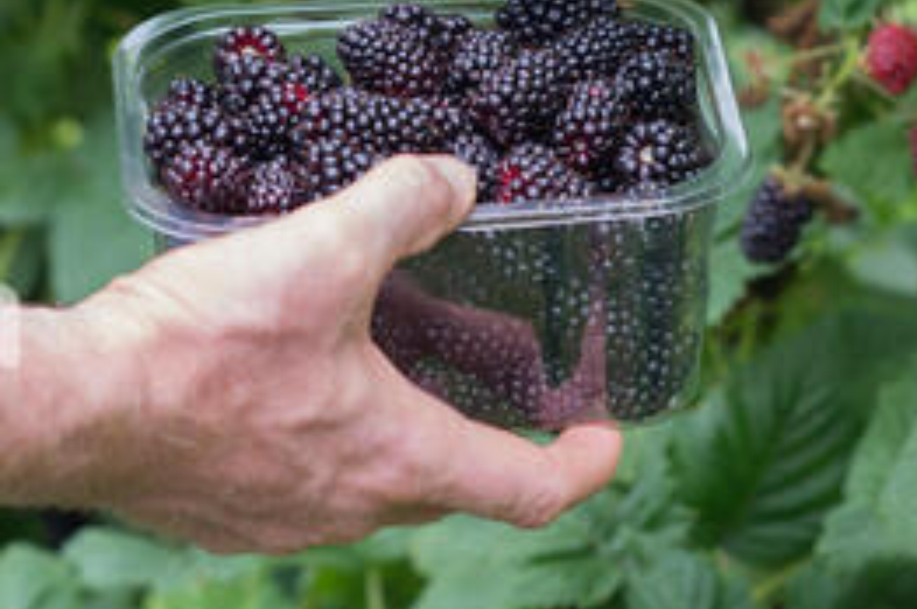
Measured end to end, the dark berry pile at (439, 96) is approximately 15.7 cm.
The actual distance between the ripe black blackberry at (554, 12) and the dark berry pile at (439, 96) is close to 4.9 cm.
